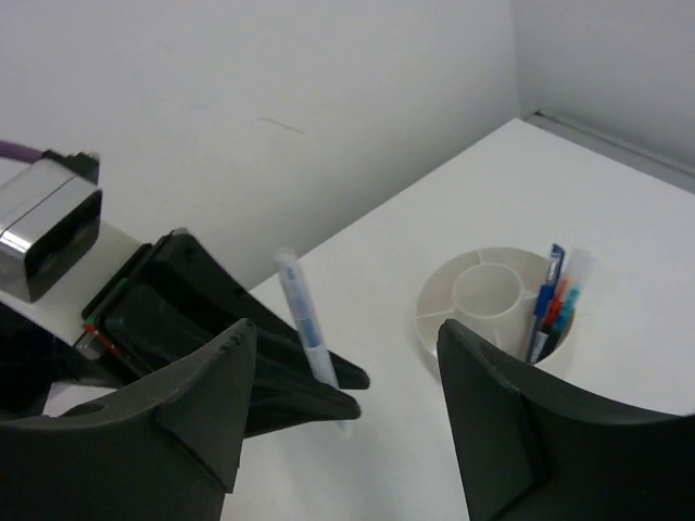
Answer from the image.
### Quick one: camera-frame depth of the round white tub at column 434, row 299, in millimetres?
Close to 436 mm.

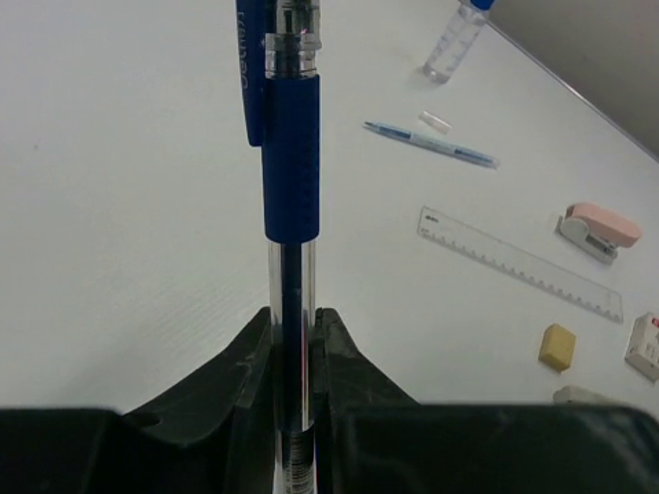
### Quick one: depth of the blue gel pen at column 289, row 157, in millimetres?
Close to 90 mm.

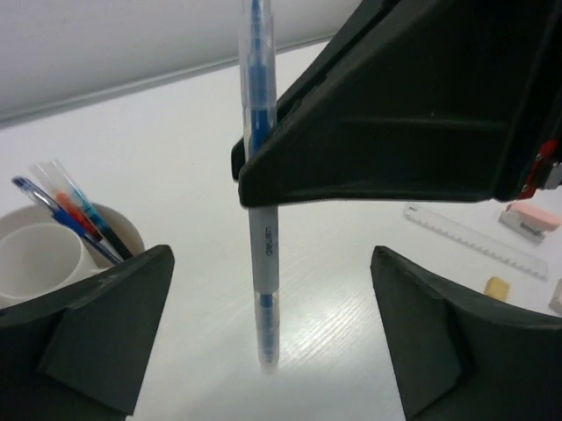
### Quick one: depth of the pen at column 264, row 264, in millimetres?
Close to 117 mm.

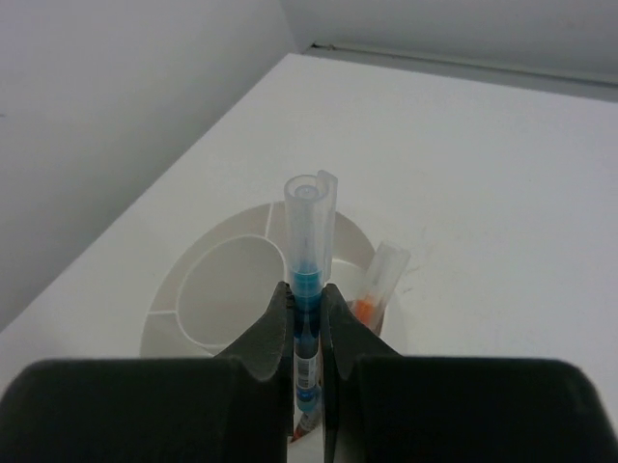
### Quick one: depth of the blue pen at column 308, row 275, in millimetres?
Close to 112 mm.

